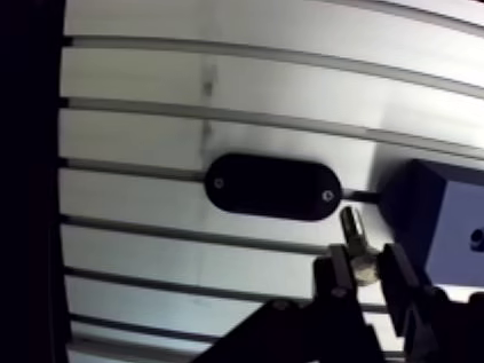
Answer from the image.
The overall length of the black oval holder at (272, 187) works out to 11 cm.
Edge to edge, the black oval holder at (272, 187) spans 5 cm.
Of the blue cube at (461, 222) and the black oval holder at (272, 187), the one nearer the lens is the blue cube.
